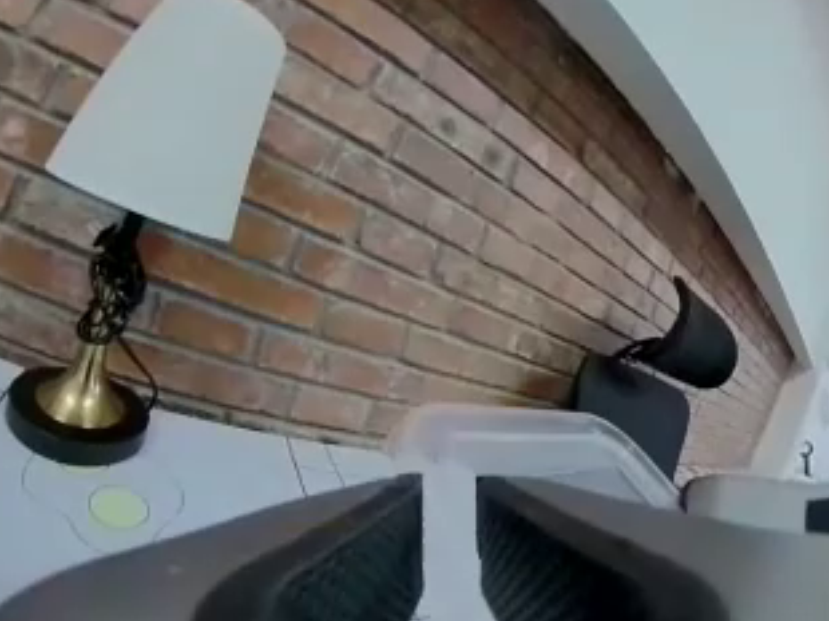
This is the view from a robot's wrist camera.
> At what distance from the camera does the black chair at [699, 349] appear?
The image puts the black chair at [699, 349] at a depth of 66.0 cm.
